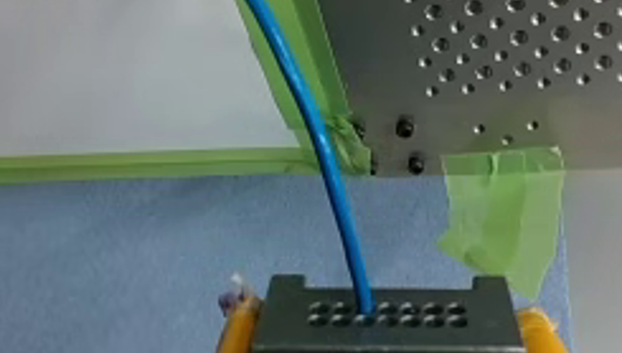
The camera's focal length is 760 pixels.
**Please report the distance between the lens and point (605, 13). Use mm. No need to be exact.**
approx. 359 mm

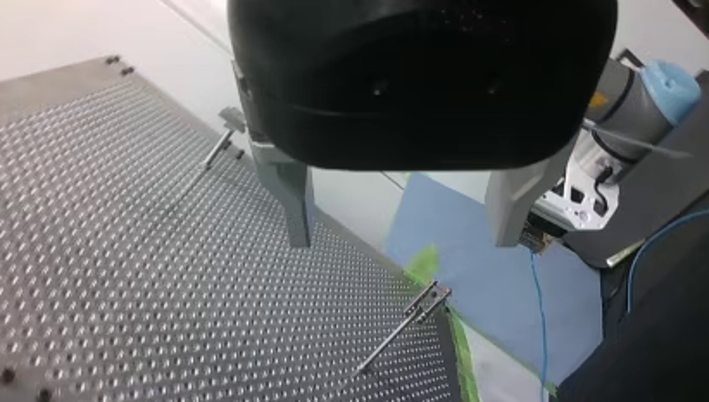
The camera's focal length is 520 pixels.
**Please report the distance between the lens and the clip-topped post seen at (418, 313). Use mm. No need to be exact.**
approx. 680 mm

